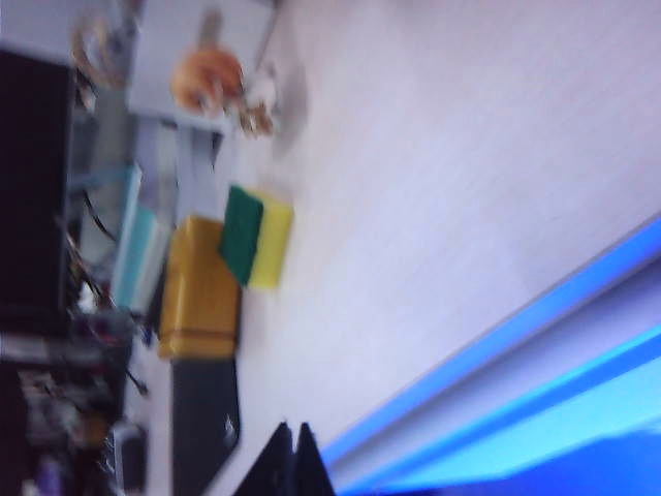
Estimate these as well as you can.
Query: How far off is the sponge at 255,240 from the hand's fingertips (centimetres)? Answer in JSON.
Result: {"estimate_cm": 28.8}
